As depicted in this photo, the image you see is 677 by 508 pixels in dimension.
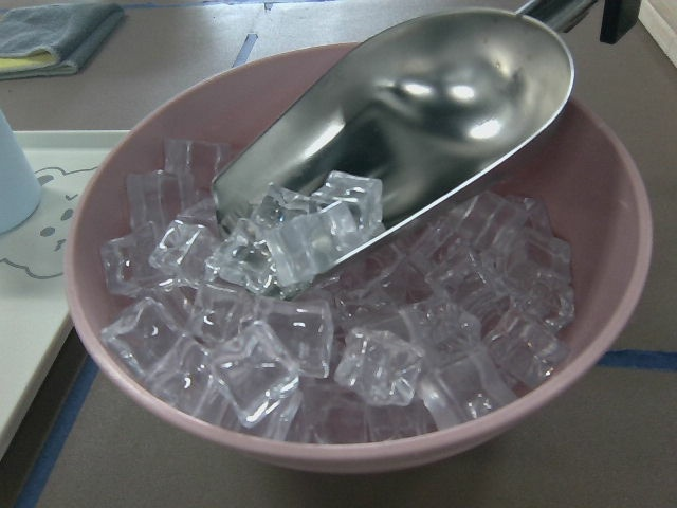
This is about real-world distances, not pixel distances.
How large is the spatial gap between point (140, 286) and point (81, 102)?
12.24 inches

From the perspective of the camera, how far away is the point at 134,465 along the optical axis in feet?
0.708

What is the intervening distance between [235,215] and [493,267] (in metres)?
0.110

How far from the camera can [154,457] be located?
8.54 inches

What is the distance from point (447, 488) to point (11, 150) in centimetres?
31.3

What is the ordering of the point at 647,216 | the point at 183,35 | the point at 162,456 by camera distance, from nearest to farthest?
the point at 647,216, the point at 162,456, the point at 183,35

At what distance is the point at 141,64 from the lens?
45.4 centimetres

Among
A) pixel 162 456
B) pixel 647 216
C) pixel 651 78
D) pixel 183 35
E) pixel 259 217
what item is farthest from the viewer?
pixel 183 35

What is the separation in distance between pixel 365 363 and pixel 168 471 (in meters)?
0.111

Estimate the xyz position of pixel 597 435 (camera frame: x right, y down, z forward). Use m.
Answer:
(0.108, 0.075, 0.206)

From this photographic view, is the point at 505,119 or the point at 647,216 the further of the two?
the point at 505,119

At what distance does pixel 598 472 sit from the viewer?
197 millimetres

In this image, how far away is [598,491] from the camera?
19.2cm

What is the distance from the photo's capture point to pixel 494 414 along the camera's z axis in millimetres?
124

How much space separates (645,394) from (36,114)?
472 mm

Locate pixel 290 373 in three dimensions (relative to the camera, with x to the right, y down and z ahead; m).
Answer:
(-0.016, 0.038, 0.160)

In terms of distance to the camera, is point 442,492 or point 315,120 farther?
point 315,120

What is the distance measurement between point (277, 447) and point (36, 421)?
0.171 m

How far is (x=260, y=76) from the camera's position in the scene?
0.242 meters

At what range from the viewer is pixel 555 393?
12.6cm

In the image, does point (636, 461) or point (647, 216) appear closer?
point (647, 216)

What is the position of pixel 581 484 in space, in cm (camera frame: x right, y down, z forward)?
(9.6, 9.0, 19.5)

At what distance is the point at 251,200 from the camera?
0.214 meters
